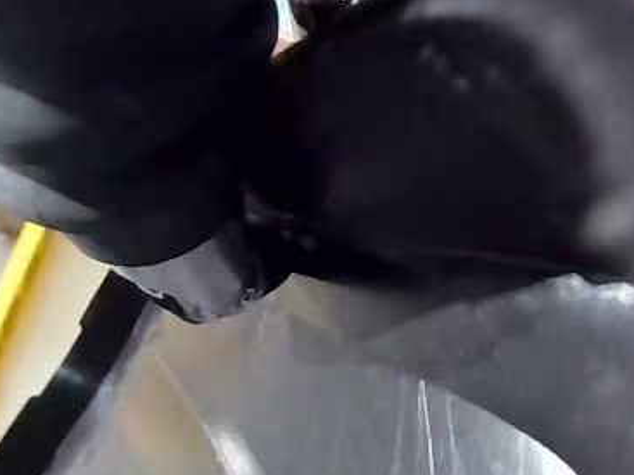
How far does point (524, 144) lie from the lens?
8.0 cm

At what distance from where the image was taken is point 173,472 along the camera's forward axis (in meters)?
0.13

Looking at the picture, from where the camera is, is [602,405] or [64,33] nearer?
[64,33]

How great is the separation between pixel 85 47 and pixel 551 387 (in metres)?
0.08

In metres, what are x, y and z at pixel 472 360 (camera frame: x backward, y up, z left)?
(-0.094, -0.022, -0.028)

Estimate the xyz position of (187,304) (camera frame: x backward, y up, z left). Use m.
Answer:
(-0.087, -0.011, 0.021)

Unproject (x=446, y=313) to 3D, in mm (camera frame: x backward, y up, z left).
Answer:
(-99, -15, -25)

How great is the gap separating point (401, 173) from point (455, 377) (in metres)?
0.04

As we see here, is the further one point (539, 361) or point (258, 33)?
point (539, 361)

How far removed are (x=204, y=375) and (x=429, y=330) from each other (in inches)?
1.99

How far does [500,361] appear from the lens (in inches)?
3.62

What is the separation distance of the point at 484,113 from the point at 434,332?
4.3cm

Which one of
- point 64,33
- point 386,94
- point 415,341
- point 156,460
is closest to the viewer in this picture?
point 64,33

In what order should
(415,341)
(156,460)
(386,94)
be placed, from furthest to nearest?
1. (156,460)
2. (415,341)
3. (386,94)

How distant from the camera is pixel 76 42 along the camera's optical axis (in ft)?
0.13

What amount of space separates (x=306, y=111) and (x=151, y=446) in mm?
99

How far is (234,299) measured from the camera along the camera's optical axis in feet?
0.29

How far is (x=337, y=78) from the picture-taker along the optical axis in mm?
78

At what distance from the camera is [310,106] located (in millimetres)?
79

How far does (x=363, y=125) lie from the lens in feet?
0.26

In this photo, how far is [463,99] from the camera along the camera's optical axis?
7.5 cm

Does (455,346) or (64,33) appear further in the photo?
(455,346)

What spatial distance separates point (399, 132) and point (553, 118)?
0.03 meters
